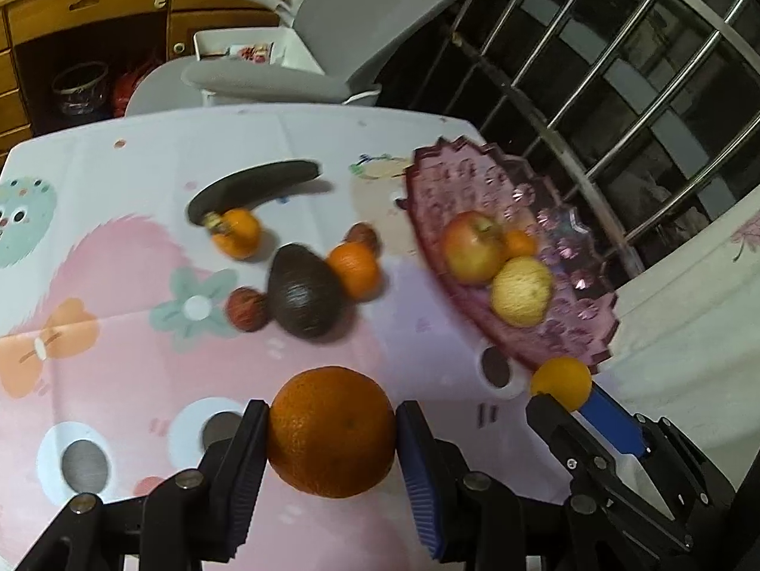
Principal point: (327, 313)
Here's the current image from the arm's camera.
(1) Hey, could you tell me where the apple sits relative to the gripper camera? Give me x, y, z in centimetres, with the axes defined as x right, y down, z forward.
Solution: (12.8, -6.1, 30.1)
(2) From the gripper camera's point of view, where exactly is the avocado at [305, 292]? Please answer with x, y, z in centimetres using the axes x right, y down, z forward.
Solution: (-1.5, -1.8, 25.0)
